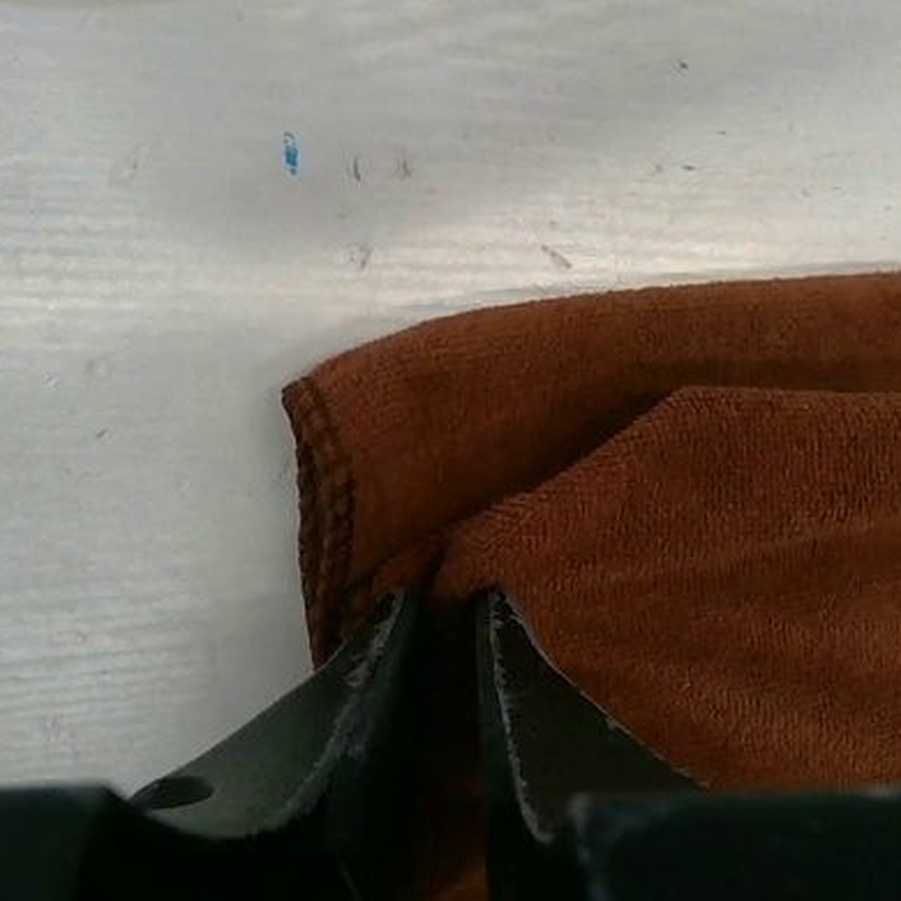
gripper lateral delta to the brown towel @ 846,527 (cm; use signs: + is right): 6.9
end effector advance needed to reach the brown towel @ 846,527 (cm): 1.4
